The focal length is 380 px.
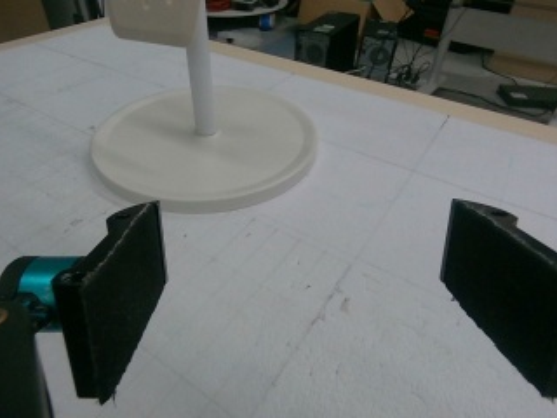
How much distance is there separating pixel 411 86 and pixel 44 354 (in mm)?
2124

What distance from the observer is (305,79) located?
491mm

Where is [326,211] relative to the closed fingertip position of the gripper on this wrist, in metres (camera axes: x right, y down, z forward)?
(0.032, -0.004, 0.181)

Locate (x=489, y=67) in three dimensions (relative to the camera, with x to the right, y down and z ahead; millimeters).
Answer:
(1284, -864, 2335)

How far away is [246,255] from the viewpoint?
256mm

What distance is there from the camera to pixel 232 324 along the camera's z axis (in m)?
0.216

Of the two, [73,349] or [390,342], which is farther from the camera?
[390,342]

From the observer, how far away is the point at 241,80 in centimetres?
48.1

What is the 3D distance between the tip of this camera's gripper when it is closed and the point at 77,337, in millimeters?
64

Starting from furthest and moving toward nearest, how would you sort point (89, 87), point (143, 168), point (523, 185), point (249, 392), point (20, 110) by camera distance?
point (89, 87) → point (20, 110) → point (523, 185) → point (143, 168) → point (249, 392)

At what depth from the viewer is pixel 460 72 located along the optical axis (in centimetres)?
229.8

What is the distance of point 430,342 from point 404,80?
2.082m

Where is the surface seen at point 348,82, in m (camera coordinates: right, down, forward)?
(0.090, -0.162, 0.490)

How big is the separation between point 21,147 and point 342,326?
1.087ft

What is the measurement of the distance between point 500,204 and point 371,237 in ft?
0.390

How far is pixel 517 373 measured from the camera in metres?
0.203

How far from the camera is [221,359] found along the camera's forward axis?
19.9 cm

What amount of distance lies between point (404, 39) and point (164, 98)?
2.748 meters

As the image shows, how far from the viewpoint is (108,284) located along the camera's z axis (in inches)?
2.84

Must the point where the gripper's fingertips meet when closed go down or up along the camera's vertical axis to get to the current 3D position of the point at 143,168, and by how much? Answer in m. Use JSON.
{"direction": "up", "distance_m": 0.040}

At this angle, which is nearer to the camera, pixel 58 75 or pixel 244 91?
pixel 244 91

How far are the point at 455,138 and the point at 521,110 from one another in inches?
74.52

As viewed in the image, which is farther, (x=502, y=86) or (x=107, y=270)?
(x=502, y=86)

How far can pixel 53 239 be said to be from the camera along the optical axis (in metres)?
0.259

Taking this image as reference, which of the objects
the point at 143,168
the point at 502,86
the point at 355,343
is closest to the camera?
the point at 355,343

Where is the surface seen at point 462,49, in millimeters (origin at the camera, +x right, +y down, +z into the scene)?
(1228, -1068, 2566)

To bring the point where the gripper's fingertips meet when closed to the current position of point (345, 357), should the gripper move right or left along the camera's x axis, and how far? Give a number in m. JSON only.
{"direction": "right", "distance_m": 0.031}
